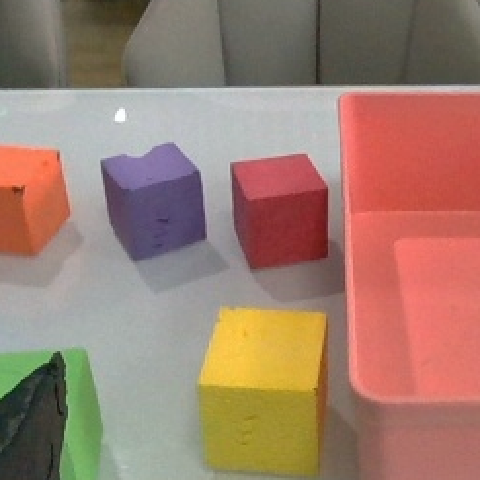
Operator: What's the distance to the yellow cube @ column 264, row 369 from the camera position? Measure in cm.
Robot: 39.0
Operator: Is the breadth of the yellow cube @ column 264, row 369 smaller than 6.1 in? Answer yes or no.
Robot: Yes.
